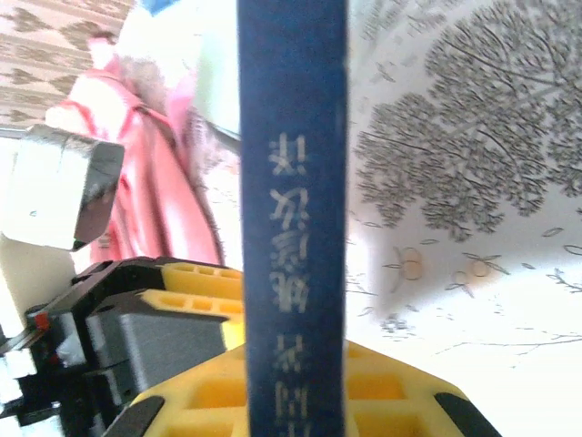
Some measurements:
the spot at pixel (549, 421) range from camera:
0.124 m
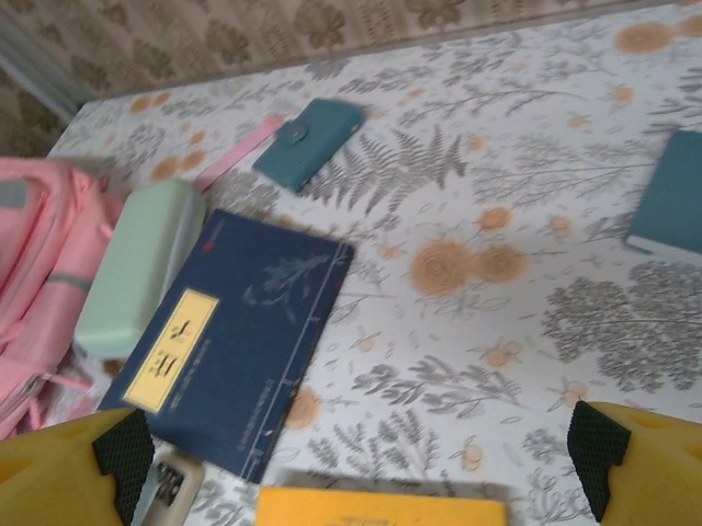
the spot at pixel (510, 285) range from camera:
0.291 m
